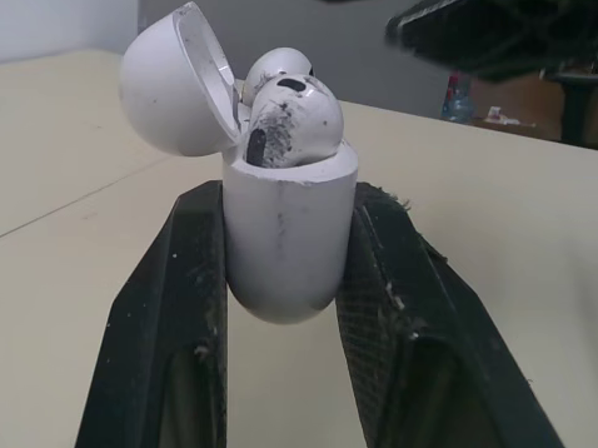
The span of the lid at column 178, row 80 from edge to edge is 1.8 centimetres.
